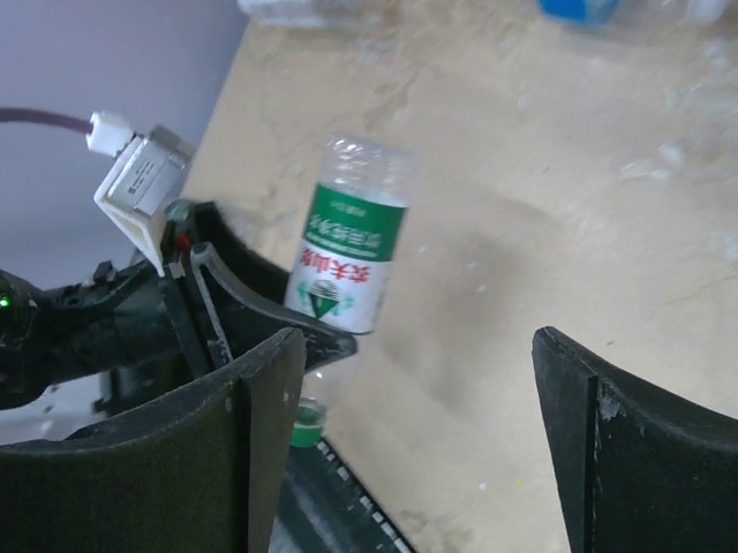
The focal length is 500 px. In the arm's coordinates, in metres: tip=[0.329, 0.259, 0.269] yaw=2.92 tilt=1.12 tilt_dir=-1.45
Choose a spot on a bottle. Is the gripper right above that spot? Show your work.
Bottle: at (368, 173)
Where the gripper would land: (626, 337)
Error right in the picture ≈ -0.113 m
Error up in the picture ≈ 0.103 m
Picture right, in the arm's axes = (cos(yaw), sin(yaw)) = (cos(2.92), sin(2.92)) = (-0.976, 0.220)
Picture up, in the arm's axes = (-sin(yaw), cos(yaw)) = (-0.220, -0.976)
Move = error right × picture right + error up × picture up = -0.113 × (-0.976, 0.220) + 0.103 × (-0.220, -0.976) = (0.088, -0.125) m
Goal = tip + move = (0.329, 0.259) + (0.088, -0.125) = (0.417, 0.134) m
Distance to move = √(0.088² + (-0.125)²) = 0.153 m
Lined up (within 0.02 m)? 0.153 ≥ 0.02, so no
